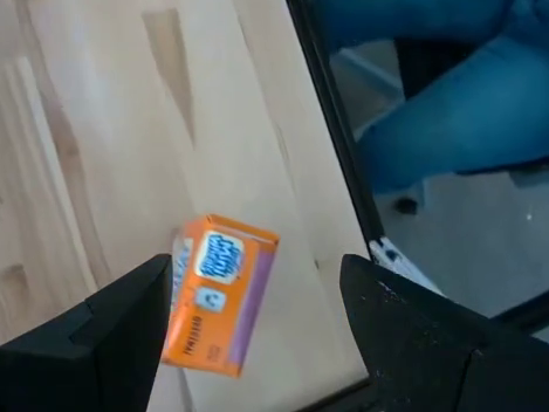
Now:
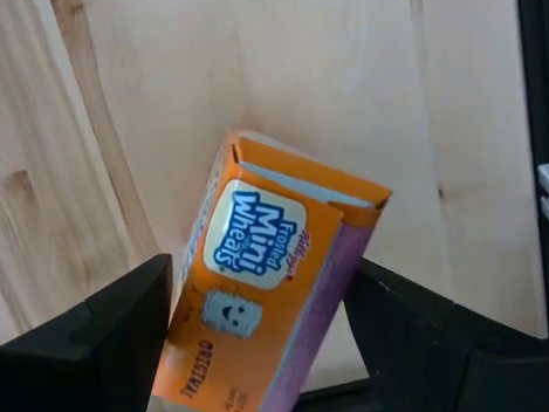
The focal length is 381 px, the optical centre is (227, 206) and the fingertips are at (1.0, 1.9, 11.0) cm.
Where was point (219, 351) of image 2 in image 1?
[204, 322]
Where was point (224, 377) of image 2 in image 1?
[207, 339]
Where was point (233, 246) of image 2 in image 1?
[210, 262]
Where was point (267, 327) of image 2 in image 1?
[228, 305]
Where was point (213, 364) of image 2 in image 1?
[201, 331]
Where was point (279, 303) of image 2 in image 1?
[234, 292]
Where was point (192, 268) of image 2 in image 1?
[188, 278]
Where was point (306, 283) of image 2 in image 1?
[246, 280]
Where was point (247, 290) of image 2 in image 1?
[218, 285]
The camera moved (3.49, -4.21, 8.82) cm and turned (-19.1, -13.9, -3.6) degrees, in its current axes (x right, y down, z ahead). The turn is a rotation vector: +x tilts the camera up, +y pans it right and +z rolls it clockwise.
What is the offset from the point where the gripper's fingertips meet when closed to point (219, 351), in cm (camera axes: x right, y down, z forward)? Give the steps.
Same point in image 1: (204, 322)
Lens distortion: small
Without the rotation = (204, 322) rotated by (19.1, 13.9, 3.6) degrees = (294, 193)
Disparity in y = 193 - 351 = -158 px
Pixels from centre = 193 - 206 = -13 px
Depth = (focal length * move down - pixels from centre * move ahead) / disparity = (381 * (-4.21) - (-13) * 8.82) / (-158) = (-1604.01 - (-114.66)) / (-158) = -1489.35 / (-158) = 9.4 cm
Right of the camera = (x - centre x) * depth / focal length = (219 - 227) * 9.4 / 381 = -0.2 cm
Down from the camera = (y - centre y) * depth / focal length = (351 - 206) * 9.4 / 381 = 3.6 cm
Offset = (right, down, depth) - fingertips = (-0.2, 3.6, 9.4) - (1.0, 1.9, 11.0) = (-1.2, 1.7, -1.6) cm
Is that point where the fingertips would close? maybe
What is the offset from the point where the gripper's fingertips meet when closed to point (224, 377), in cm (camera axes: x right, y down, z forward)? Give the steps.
Same point in image 1: (207, 339)
Lens distortion: small
Without the rotation = (207, 339) rotated by (19.1, 13.9, 3.6) degrees = (296, 209)
Disparity in y = 209 - 377 = -168 px
Pixels from centre = 209 - 206 = 3 px
Depth = (focal length * move down - pixels from centre * move ahead) / disparity = (381 * (-4.21) - 3 * 8.82) / (-168) = (-1604.01 - 26.46) / (-168) = -1630.47 / (-168) = 9.7 cm
Right of the camera = (x - centre x) * depth / focal length = (224 - 227) * 9.7 / 381 = -0.1 cm
Down from the camera = (y - centre y) * depth / focal length = (377 - 206) * 9.7 / 381 = 4.4 cm
Offset = (right, down, depth) - fingertips = (-0.1, 4.4, 9.7) - (1.0, 1.9, 11.0) = (-1.1, 2.5, -1.3) cm
Is that point where the fingertips would close? no
